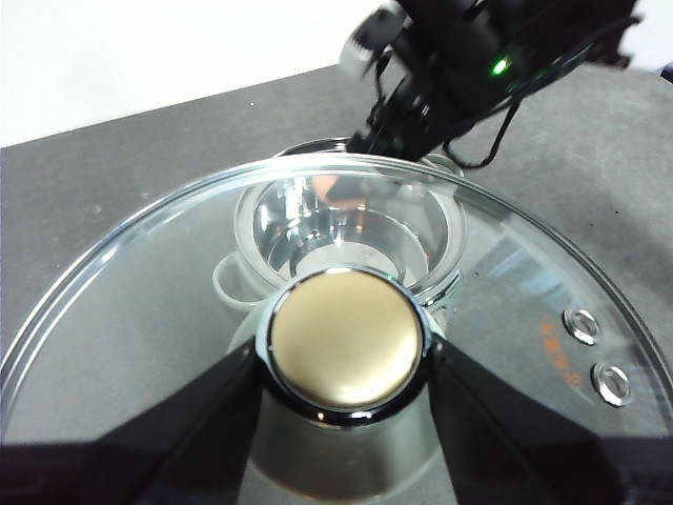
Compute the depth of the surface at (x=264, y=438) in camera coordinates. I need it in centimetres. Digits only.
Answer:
11.8
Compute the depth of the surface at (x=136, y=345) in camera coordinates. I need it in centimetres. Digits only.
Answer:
52.8
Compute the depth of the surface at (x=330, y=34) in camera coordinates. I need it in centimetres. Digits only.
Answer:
86.6
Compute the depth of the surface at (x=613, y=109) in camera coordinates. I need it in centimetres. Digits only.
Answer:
84.1
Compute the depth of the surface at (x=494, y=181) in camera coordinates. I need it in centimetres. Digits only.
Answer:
71.7
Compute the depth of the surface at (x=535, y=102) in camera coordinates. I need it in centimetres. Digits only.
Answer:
85.0
